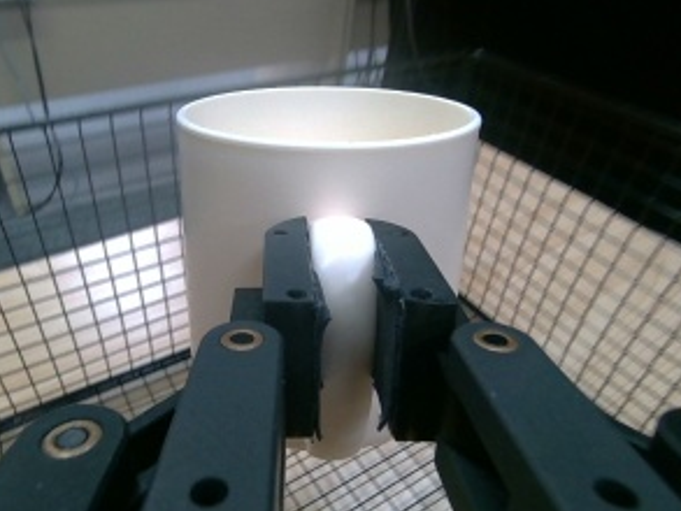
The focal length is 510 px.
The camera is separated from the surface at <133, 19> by 129.8 cm.
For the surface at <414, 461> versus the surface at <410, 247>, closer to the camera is the surface at <410, 247>.
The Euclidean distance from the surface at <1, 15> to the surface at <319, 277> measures 143.1 cm.
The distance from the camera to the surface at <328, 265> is 9.1 cm.
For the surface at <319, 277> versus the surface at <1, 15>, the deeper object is the surface at <1, 15>.
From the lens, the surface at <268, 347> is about 6.9 cm away.
